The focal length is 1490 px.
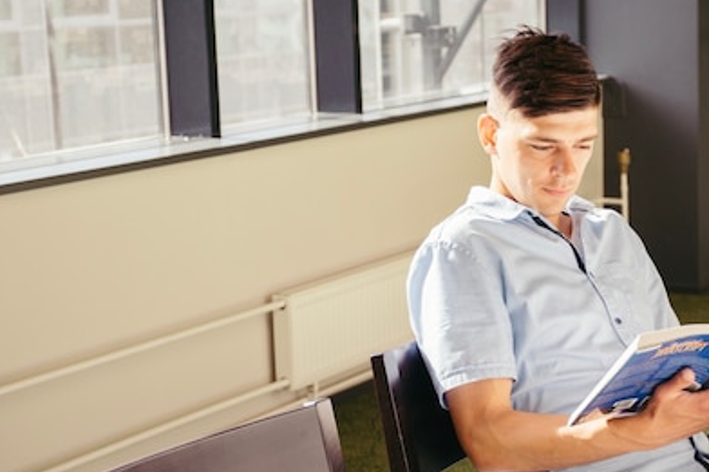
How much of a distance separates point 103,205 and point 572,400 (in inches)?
77.5

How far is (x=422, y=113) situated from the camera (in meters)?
5.14

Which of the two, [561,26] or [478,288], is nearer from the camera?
[478,288]

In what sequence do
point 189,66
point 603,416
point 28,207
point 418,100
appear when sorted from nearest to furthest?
point 603,416
point 28,207
point 189,66
point 418,100

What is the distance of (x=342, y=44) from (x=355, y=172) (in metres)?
0.46

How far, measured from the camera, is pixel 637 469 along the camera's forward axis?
213cm

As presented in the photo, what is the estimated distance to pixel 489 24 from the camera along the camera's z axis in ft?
19.5

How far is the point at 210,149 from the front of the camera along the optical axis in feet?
13.8

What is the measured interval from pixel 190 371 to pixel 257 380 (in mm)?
315

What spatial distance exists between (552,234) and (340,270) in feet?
8.31

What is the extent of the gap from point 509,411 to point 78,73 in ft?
7.68

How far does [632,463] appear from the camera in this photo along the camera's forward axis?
213 cm

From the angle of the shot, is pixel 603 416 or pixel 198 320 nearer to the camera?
pixel 603 416

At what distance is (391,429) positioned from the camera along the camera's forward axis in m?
1.97

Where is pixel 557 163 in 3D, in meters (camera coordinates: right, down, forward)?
(0.30, -0.11, 2.17)

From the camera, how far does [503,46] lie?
2.18 m

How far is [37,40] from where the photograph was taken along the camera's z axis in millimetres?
3911

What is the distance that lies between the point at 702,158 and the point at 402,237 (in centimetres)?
170

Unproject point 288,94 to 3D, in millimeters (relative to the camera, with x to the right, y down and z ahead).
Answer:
(-216, -462, 4911)

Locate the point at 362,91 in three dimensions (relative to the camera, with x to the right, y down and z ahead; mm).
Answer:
(28, -494, 5113)

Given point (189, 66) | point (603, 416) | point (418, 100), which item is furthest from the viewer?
point (418, 100)

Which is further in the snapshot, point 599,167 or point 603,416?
point 599,167

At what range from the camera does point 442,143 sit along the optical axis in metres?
5.25
